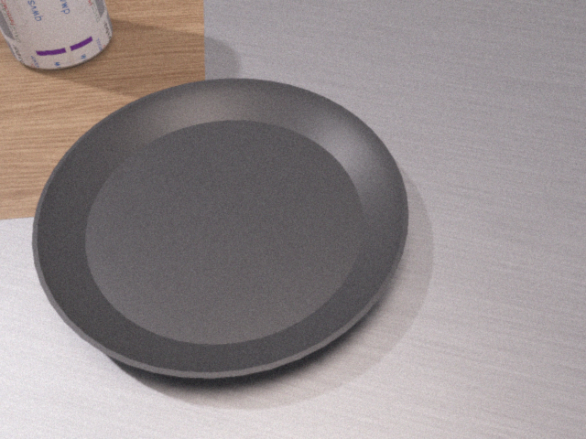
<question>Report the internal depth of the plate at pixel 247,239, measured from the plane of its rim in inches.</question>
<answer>~0.5 inches</answer>
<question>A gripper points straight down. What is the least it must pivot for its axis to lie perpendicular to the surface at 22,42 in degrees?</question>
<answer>~90°</answer>
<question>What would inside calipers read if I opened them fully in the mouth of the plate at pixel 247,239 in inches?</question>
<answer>~6.9 inches</answer>
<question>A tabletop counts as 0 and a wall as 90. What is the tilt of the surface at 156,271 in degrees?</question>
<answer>~0°</answer>
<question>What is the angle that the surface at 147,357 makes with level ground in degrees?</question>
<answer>~39°</answer>
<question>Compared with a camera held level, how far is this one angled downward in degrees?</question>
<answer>~54°</answer>
